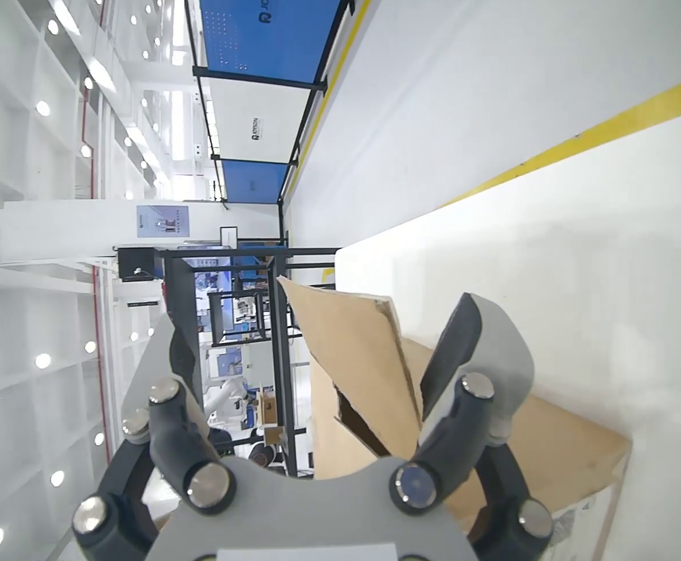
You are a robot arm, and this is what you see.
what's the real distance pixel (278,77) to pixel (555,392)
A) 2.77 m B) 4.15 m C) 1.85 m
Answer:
A
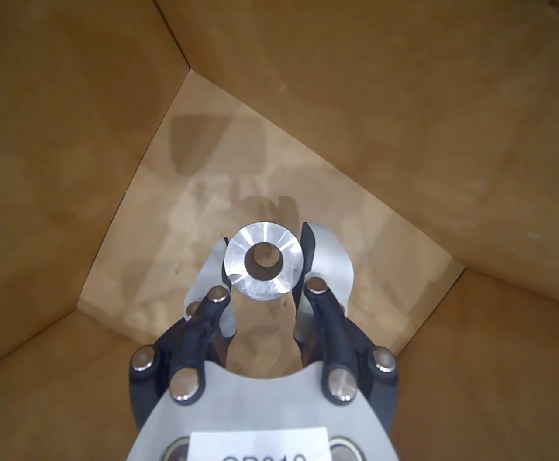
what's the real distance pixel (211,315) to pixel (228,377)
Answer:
0.02 m
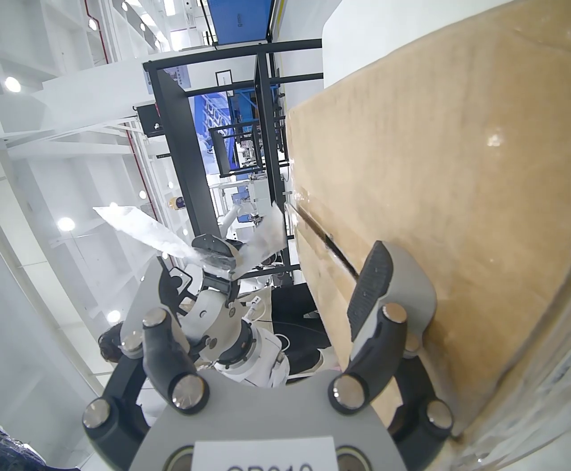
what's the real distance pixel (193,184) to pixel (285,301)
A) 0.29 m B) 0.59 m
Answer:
B
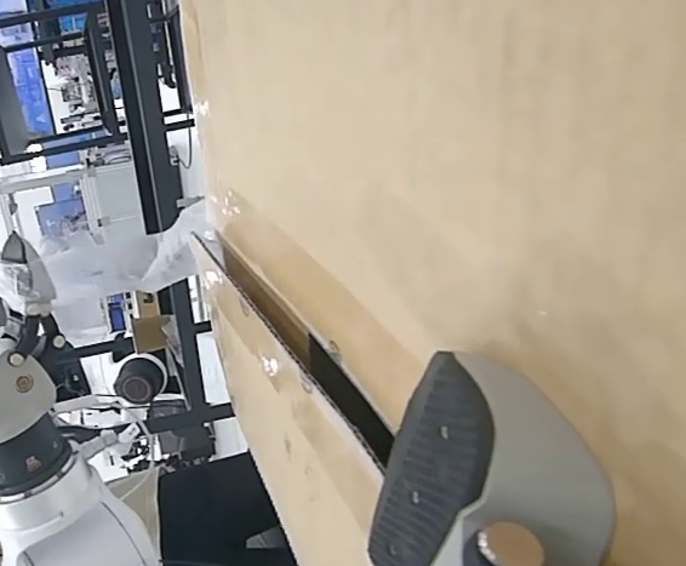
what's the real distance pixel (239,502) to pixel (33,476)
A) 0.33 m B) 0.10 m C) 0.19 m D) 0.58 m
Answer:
D
